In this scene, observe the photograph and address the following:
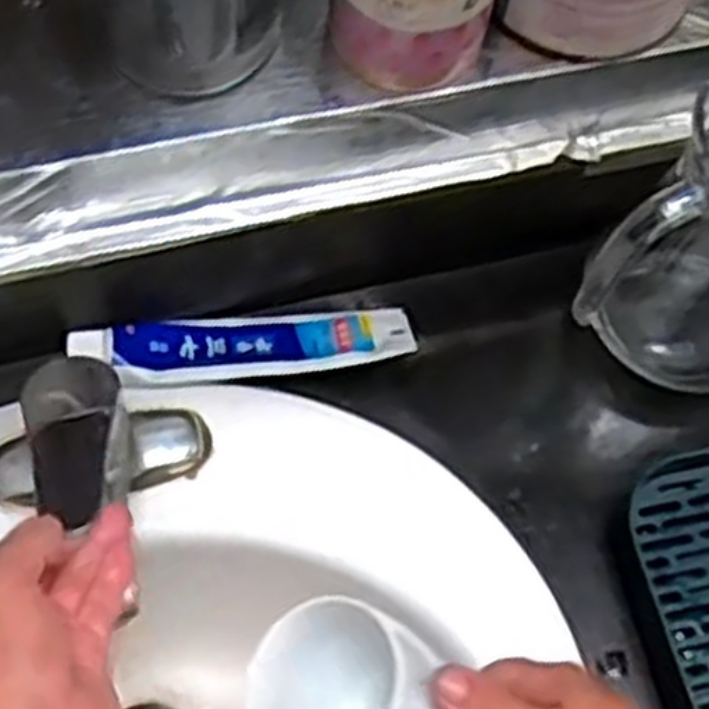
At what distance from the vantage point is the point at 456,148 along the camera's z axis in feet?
2.065

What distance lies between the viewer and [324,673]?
54.5 centimetres

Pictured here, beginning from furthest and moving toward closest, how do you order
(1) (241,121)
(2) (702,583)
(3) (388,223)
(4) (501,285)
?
(4) (501,285) > (3) (388,223) > (2) (702,583) > (1) (241,121)

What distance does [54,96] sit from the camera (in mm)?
560

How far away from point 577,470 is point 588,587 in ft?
0.711

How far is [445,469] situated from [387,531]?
52mm

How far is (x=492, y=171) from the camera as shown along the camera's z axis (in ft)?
2.084

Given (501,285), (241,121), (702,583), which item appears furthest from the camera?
(501,285)

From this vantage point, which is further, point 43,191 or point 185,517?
point 185,517

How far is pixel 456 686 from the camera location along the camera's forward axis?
17.72 inches

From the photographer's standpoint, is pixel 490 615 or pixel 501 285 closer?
pixel 490 615

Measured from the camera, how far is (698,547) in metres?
0.629

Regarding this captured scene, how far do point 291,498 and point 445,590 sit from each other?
10.3 cm

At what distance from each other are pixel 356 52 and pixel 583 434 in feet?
1.270

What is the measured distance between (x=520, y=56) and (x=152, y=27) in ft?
0.660

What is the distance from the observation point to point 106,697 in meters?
0.416

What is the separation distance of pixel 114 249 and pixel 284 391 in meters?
0.135

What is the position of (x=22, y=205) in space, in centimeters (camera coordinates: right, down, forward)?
(-17.3, -7.8, 56.4)

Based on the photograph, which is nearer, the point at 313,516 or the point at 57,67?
the point at 57,67

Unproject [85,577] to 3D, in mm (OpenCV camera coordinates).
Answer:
(-116, 96, 472)

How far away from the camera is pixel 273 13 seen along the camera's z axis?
1.880ft

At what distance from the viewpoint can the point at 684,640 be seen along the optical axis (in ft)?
1.984

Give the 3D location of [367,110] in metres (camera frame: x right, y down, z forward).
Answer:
(0.007, -0.130, 0.576)
